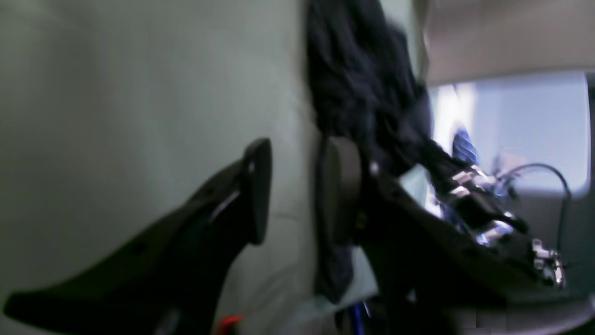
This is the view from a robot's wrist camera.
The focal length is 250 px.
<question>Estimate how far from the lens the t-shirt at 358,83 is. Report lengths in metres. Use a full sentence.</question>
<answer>The distance from the camera to the t-shirt at 358,83 is 0.304 meters.</answer>
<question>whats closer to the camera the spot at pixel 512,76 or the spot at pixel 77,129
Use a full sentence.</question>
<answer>Comparing the spot at pixel 512,76 and the spot at pixel 77,129, the smaller distance from the camera belongs to the spot at pixel 77,129.</answer>
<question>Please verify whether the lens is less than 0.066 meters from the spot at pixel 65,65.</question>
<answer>No</answer>
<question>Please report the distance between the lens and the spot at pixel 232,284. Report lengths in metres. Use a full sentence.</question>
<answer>The spot at pixel 232,284 sits 0.205 meters from the camera.</answer>
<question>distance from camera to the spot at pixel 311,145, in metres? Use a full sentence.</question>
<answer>In this image, the depth of the spot at pixel 311,145 is roughly 0.276 meters.</answer>
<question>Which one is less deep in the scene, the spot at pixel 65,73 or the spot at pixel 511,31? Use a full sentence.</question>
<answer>Between the spot at pixel 511,31 and the spot at pixel 65,73, the nearer to the camera turns out to be the spot at pixel 65,73.</answer>
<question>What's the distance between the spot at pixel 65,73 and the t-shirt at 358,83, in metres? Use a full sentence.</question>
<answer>The estimated distance from the t-shirt at 358,83 to the spot at pixel 65,73 is 0.265 meters.</answer>
